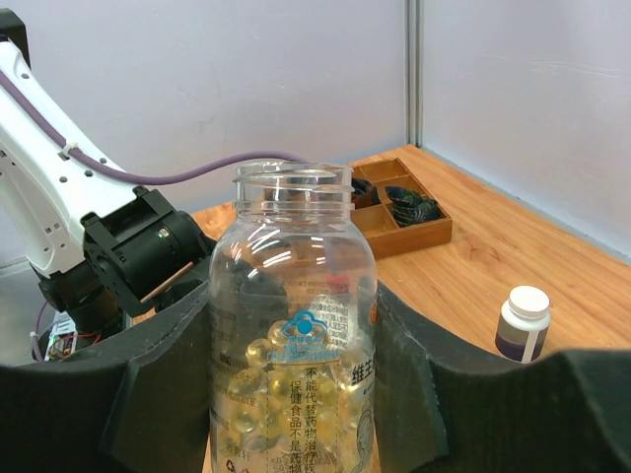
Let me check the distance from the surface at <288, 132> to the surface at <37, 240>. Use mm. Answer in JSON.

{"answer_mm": 567}

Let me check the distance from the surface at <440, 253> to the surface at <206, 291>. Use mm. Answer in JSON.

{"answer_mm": 567}

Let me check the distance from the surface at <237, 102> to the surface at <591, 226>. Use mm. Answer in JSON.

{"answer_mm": 701}

